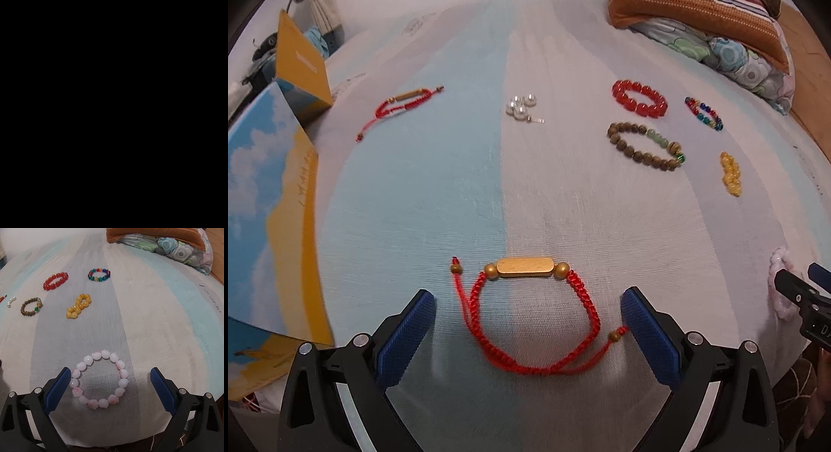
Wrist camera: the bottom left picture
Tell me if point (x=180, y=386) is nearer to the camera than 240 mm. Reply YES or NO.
YES

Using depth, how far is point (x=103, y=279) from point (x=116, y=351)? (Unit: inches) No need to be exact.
It's about 7 in.

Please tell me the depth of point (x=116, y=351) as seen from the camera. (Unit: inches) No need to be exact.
5 in from the camera.

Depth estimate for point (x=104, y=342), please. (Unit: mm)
I'd say 144 mm.

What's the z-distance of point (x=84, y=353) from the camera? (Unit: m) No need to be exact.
It's 0.14 m away.

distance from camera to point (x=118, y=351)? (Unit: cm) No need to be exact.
I'd say 14 cm.

